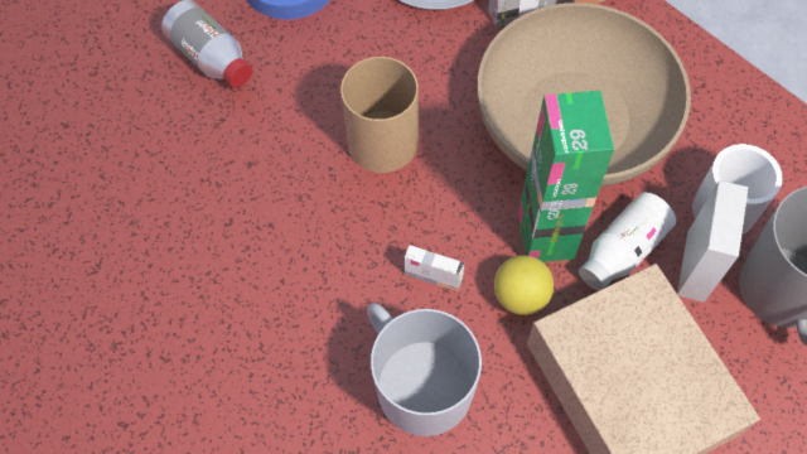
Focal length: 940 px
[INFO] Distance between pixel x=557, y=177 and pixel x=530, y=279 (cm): 12.8
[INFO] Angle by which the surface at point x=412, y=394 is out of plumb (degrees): 90
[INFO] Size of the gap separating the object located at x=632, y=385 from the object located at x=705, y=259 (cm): 2.6
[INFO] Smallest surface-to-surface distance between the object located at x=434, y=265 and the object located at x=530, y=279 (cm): 3.1
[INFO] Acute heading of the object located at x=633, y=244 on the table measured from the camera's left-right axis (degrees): 46
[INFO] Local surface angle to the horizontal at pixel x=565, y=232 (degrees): 90
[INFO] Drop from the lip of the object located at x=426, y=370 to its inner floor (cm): 7.7
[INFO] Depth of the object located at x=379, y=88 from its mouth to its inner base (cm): 9.5
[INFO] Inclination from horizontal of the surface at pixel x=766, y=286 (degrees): 86
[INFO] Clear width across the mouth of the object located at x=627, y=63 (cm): 20.8
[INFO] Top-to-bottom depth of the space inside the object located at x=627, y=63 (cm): 5.6
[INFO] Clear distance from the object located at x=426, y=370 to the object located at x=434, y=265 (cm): 5.7
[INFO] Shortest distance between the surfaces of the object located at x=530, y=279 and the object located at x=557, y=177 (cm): 0.7
